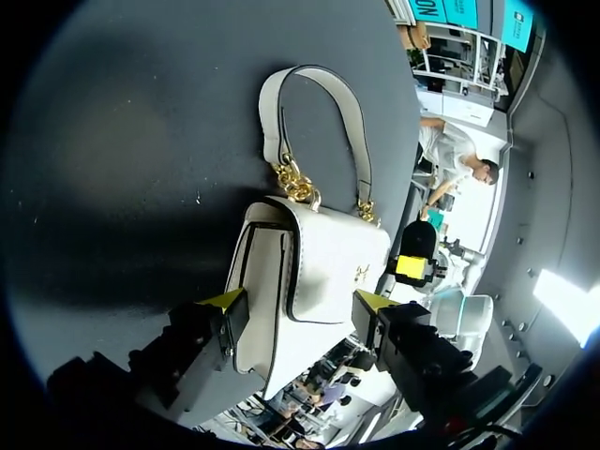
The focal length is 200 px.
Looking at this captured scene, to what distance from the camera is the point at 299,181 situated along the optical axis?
4.63 inches

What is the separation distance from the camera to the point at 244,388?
0.602 feet

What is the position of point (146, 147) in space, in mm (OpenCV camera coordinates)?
(-63, -31, 60)

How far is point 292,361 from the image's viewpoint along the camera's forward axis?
0.105 meters

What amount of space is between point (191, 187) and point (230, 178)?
2.2 centimetres

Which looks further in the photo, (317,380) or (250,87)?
(317,380)

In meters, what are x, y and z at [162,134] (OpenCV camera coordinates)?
(-0.058, -0.038, 0.063)

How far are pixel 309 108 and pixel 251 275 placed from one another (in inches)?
4.68

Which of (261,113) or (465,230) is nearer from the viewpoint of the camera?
(261,113)

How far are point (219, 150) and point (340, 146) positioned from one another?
0.405ft

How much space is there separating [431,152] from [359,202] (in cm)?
157.0

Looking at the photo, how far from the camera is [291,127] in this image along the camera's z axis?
0.120 meters

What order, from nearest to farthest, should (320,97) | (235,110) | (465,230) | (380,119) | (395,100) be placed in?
(235,110) < (320,97) < (380,119) < (395,100) < (465,230)

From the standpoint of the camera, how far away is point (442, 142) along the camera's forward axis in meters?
1.237

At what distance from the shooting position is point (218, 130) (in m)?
0.084

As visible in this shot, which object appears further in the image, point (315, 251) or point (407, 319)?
point (315, 251)

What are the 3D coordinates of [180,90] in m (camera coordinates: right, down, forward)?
(-0.052, -0.058, 0.060)

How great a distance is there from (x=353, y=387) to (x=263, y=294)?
13.107 ft

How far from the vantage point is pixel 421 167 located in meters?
1.528

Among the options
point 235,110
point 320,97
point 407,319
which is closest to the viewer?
point 407,319

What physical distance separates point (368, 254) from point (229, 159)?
0.145 metres

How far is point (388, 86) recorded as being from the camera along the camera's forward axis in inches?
9.31

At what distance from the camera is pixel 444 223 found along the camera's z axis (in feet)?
12.462
